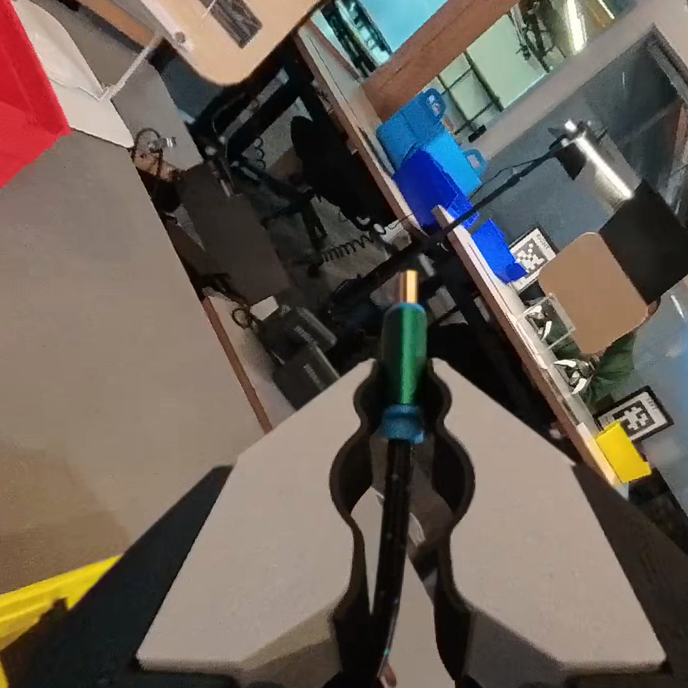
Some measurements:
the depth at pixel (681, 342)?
11.0 ft

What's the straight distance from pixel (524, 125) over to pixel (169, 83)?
8.1 ft

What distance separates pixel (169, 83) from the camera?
9.8 ft

